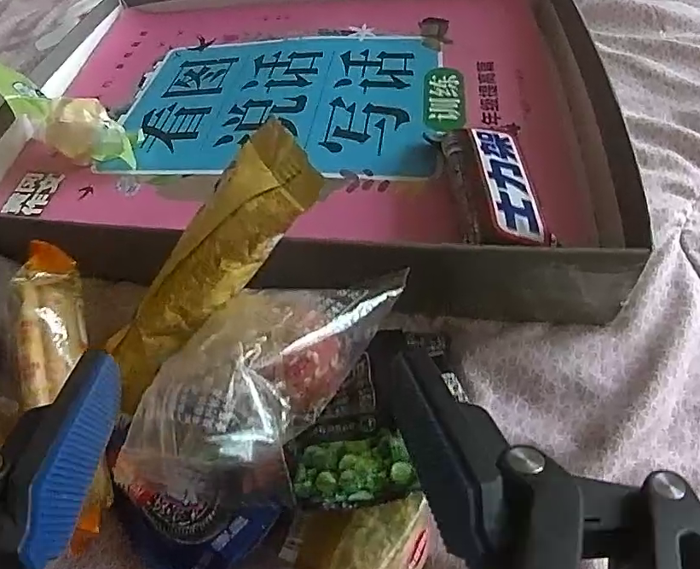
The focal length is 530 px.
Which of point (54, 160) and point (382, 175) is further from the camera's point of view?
point (54, 160)

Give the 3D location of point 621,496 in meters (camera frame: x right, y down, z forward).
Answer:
(0.049, 0.038, 0.079)

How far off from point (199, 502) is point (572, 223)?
156 mm

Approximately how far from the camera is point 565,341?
0.539 ft

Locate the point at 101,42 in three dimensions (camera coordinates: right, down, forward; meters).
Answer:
(-0.167, -0.165, 0.300)

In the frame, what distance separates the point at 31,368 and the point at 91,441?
0.056 metres

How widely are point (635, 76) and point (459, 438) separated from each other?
9.64 inches

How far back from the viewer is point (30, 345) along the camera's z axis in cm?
13.3

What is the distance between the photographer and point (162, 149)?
0.233m

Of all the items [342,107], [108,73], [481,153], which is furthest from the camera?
[108,73]

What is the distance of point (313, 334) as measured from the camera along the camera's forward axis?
0.413ft

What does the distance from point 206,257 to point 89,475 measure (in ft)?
0.218

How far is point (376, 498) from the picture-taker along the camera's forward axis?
119mm

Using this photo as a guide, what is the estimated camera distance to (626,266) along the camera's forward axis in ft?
0.469

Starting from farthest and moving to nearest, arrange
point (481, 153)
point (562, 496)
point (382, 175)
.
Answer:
point (382, 175) > point (481, 153) > point (562, 496)

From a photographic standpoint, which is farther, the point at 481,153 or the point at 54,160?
the point at 54,160

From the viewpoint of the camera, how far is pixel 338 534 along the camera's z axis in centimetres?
12.5

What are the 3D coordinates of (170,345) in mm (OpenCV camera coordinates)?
(-51, 18, 142)

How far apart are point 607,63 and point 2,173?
0.340 metres

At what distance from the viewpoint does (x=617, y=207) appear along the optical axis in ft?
0.548

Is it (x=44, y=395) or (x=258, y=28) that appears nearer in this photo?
(x=44, y=395)

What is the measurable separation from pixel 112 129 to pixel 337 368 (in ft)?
0.552

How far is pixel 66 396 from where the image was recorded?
9.1 centimetres
